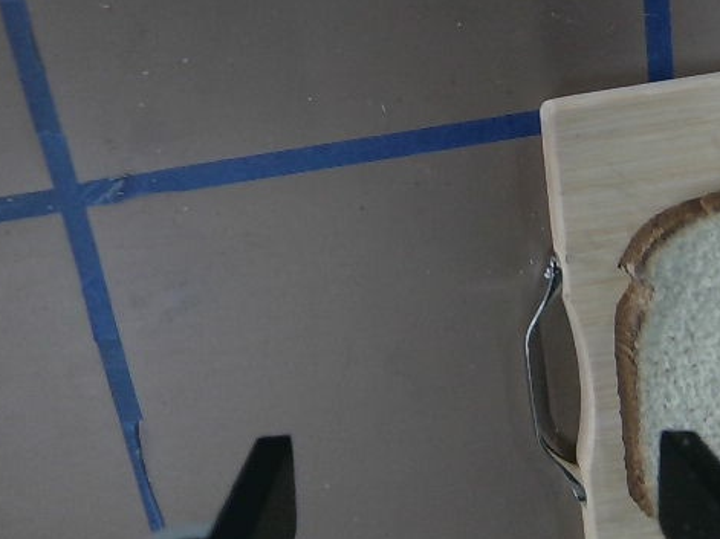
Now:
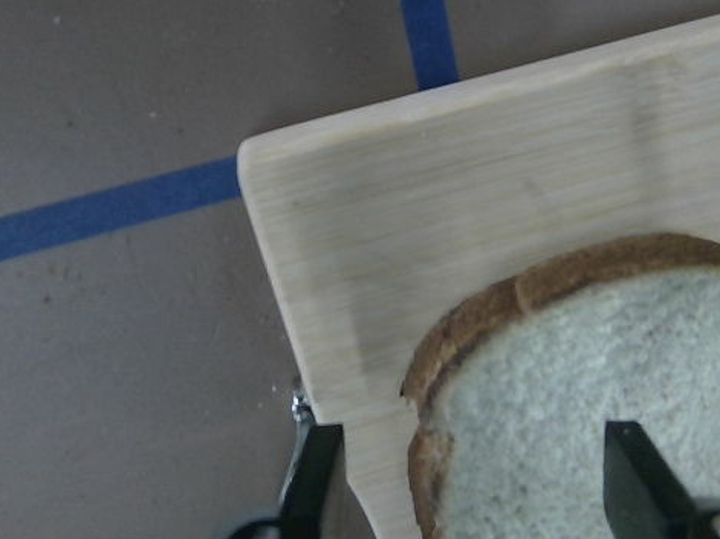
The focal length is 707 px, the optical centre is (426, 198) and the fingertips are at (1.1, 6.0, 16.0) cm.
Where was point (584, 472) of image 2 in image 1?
out of view
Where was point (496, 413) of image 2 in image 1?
[681, 278]
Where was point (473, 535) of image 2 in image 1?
[656, 362]
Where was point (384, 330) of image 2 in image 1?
[614, 222]
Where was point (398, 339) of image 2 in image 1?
[622, 229]
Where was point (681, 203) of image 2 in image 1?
out of view
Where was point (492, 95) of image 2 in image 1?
[698, 84]
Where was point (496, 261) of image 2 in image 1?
[688, 187]
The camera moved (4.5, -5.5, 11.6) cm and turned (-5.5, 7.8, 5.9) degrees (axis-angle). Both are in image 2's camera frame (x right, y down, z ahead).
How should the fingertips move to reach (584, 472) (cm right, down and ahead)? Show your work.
Match in image 1: out of view, so can't triangulate
Depth ≈ 18.0 cm
Right of the camera = (x - centre x) * depth / focal length = (584 - 426) * 18.0 / 707 = 4.0 cm
Down from the camera = (y - centre y) * depth / focal length = (472 - 198) * 18.0 / 707 = 7.0 cm
Offset = (right, down, depth) - fingertips = (4.0, 7.0, 18.0) - (1.1, 6.0, 16.0) = (2.9, 1.0, 2.0) cm
Would the fingertips close on that exact spot? no
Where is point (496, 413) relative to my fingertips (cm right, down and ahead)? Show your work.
Match in image 1: (681, 278)
Lens distortion: small
Without the rotation = (681, 278) rotated by (5.5, -7.8, -5.9) degrees = (579, 187)
Parallax in y = 187 - 413 = -226 px
Pixels from centre = 187 - 198 = -11 px
Depth = (focal length * move down - pixels from centre * move ahead) / parallax = (707 * (-5.5) - (-11) * 11.6) / (-226) = (-3888.5 - (-127.6)) / (-226) = -3760.9 / (-226) = 16.6 cm
Right of the camera = (x - centre x) * depth / focal length = (496 - 426) * 16.6 / 707 = 1.6 cm
Down from the camera = (y - centre y) * depth / focal length = (413 - 198) * 16.6 / 707 = 5.0 cm
Offset = (right, down, depth) - fingertips = (1.6, 5.0, 16.6) - (1.1, 6.0, 16.0) = (0.5, -1.0, 0.6) cm
Would the fingertips close on that exact spot? maybe
